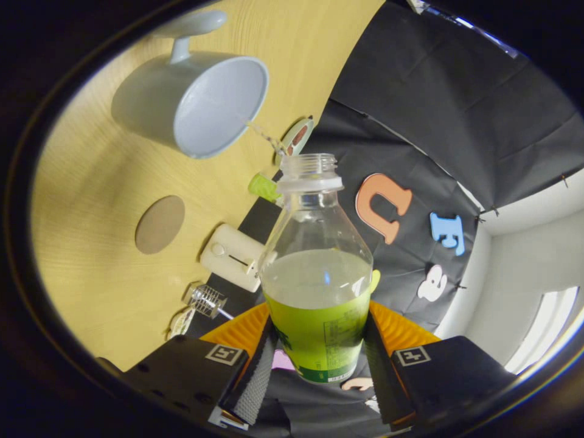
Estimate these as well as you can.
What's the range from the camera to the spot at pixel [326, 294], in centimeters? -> Looks like 8.8 centimetres.
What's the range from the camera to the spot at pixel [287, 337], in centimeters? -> Looks like 10.3 centimetres.
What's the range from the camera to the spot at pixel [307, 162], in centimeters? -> Looks like 9.8 centimetres.
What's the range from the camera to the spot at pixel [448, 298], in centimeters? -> Looks like 84.4 centimetres.
